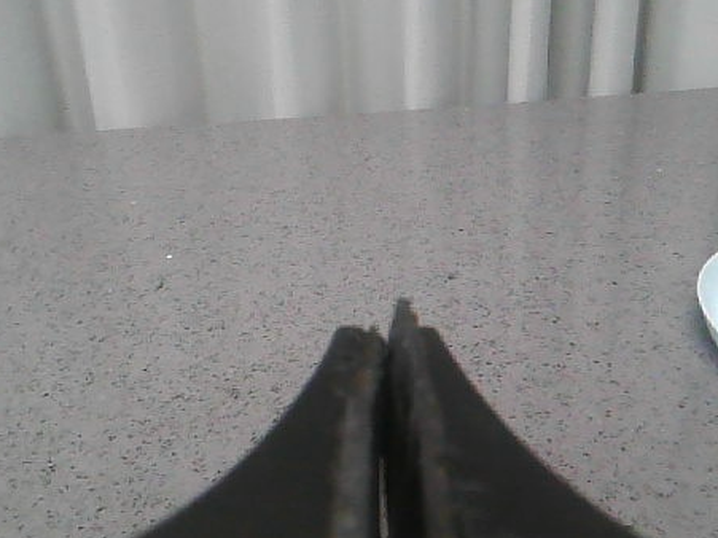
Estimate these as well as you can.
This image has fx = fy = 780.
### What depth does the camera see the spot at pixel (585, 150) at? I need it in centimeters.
66.0 cm

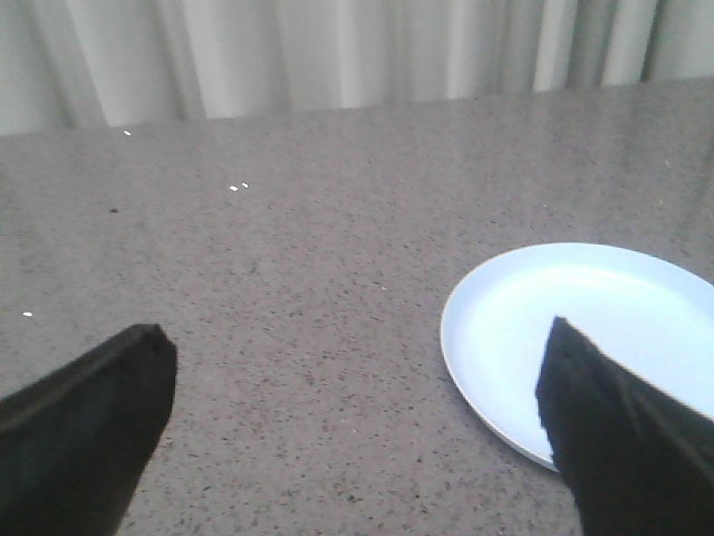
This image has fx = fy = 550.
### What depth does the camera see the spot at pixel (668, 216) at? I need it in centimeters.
44.8 cm

